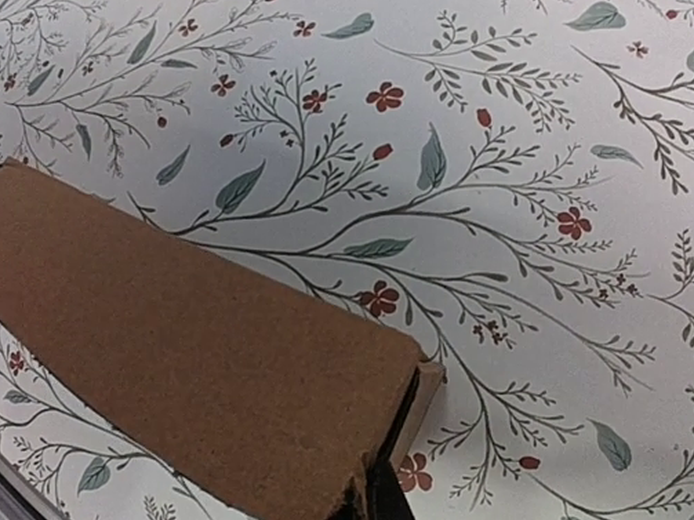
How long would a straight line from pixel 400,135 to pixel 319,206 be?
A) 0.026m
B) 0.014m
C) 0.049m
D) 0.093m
C
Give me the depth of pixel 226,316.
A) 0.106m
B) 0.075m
A
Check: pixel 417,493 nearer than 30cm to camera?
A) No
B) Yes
B
